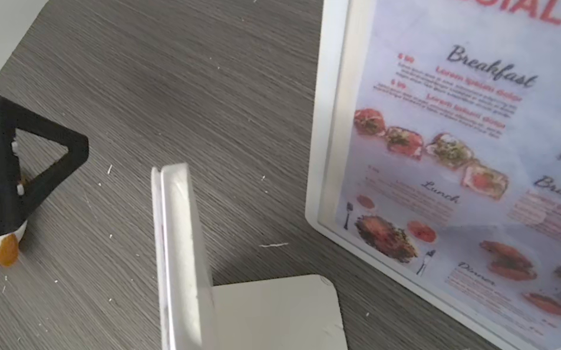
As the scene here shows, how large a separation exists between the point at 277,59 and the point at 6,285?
1.158 ft

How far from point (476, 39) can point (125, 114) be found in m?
0.344

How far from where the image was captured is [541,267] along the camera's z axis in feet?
0.673

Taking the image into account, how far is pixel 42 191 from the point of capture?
20.4 centimetres

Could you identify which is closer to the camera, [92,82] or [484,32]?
[484,32]

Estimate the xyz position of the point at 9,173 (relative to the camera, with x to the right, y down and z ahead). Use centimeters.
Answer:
(-13.7, -0.2, 17.8)

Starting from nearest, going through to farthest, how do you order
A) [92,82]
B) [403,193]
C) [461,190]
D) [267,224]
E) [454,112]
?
[454,112] < [461,190] < [403,193] < [267,224] < [92,82]

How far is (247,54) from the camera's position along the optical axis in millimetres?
400

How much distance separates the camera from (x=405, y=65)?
0.568ft

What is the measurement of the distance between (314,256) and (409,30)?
188mm

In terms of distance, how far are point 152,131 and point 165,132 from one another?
16mm

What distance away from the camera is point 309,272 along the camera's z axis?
312mm

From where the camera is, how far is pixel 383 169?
222mm

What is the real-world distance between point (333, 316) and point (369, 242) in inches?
2.32

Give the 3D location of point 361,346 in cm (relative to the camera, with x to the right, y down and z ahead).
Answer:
(5.5, 11.4, 28.8)

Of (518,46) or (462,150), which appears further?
(462,150)

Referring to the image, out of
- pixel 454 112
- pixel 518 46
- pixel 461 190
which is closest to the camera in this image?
pixel 518 46

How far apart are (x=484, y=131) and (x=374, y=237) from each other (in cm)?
11.5

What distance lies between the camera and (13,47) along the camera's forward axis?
528 millimetres

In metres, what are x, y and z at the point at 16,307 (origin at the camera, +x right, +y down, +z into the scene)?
(-0.272, 0.127, 0.351)

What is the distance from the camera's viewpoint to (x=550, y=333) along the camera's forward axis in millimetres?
234

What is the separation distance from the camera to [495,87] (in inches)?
6.32

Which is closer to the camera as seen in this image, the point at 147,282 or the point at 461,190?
the point at 461,190
